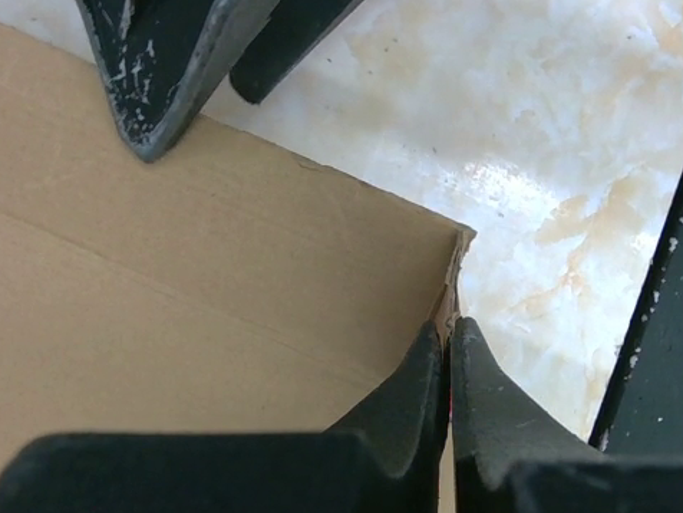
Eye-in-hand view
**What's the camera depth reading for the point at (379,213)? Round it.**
10in

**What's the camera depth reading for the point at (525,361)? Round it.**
10in

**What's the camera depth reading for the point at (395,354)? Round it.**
10in

